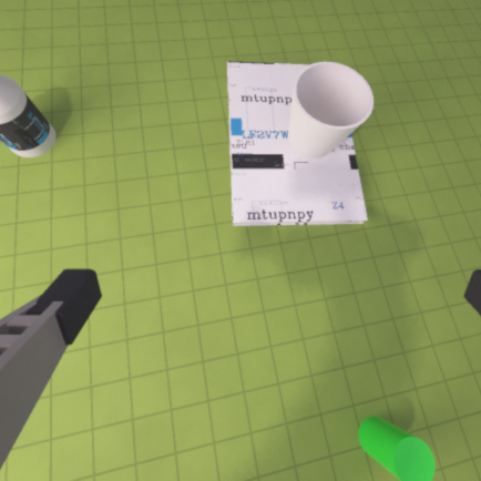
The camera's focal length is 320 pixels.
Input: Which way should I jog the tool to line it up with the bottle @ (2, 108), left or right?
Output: Left!
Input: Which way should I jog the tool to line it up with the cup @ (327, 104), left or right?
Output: Right!
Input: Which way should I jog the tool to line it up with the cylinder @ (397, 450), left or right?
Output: Right!
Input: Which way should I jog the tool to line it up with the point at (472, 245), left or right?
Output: Right!
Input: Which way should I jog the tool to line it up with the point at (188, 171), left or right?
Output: Left!
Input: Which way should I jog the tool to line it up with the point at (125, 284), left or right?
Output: Left!
